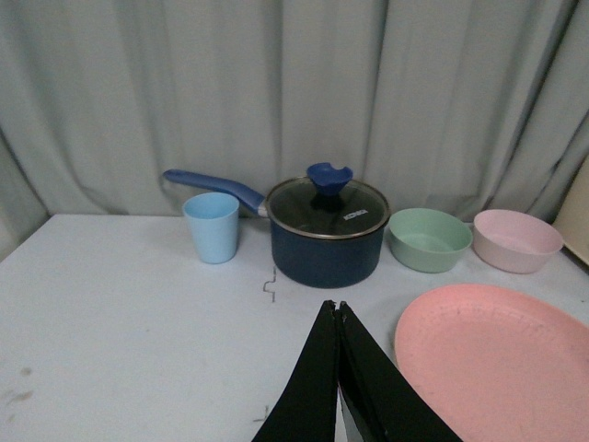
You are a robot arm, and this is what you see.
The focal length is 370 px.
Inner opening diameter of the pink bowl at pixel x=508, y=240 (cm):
11 centimetres
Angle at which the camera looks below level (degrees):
32 deg
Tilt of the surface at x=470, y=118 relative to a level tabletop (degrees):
85 deg
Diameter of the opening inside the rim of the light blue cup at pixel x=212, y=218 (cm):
7 centimetres
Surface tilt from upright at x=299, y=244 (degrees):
7 deg
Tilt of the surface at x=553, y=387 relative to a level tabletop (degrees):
3 deg
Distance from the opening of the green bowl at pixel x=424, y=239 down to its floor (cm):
4 centimetres
